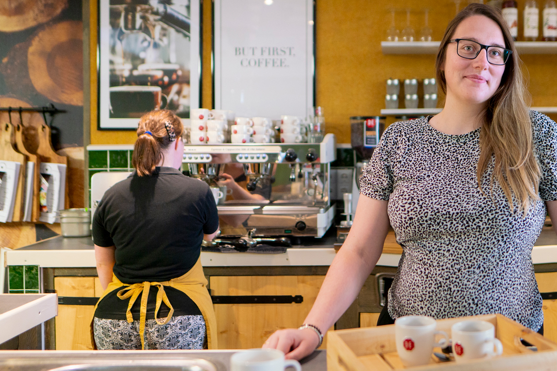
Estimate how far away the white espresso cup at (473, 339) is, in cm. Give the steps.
Opposite edges: (451, 344), (501, 344)
Actual span ≈ 7.0 cm
Span in pixels = 501 - 451 = 50 px
Focal length ≈ 570 px
Distance from the camera = focal length × actual span / span in pixels = 570 × 7.0 / 50 = 79.8 cm
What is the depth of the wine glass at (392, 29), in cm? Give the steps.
Opposite edges: (394, 9), (392, 41)
Actual span ≈ 18.1 cm
Span in pixels = √((394 - 392)² + (41 - 9)²) = 32 px
Distance from the camera = focal length × actual span / span in pixels = 570 × 18.1 / 32 = 322.4 cm
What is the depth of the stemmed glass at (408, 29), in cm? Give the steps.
Opposite edges: (409, 9), (405, 41)
Actual span ≈ 17.9 cm
Span in pixels = √((409 - 405)² + (41 - 9)²) = 32 px
Distance from the camera = focal length × actual span / span in pixels = 570 × 17.9 / 32 = 318.8 cm
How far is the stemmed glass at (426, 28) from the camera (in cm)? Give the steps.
Opposite edges: (426, 9), (425, 41)
Actual span ≈ 17.9 cm
Span in pixels = √((426 - 425)² + (41 - 9)²) = 32 px
Distance from the camera = focal length × actual span / span in pixels = 570 × 17.9 / 32 = 318.8 cm
